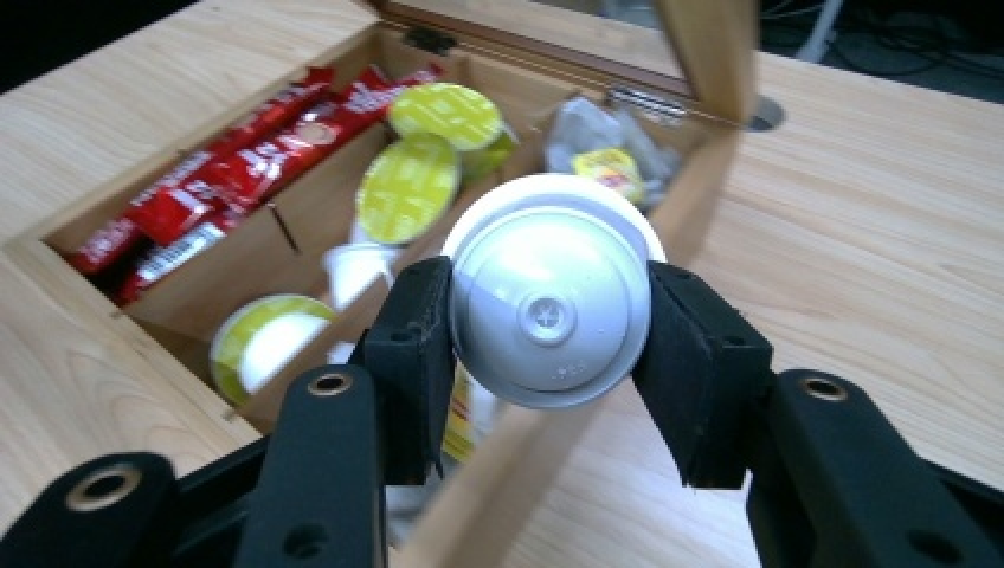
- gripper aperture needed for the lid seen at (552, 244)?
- ~3.6 centimeters
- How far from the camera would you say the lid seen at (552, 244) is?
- ~9.0 centimeters
